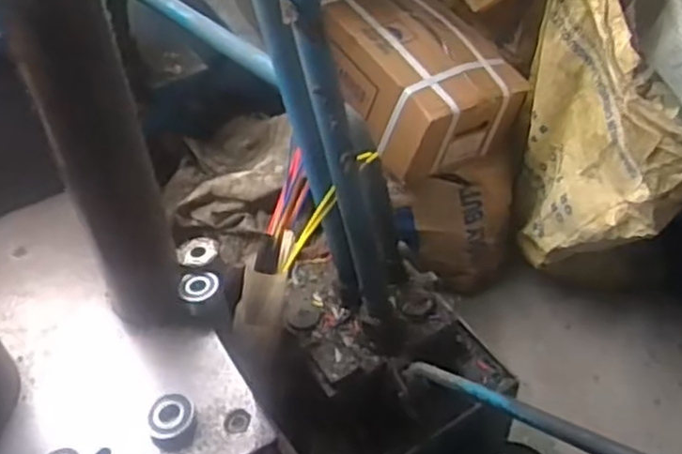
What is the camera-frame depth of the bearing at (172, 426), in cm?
57.6
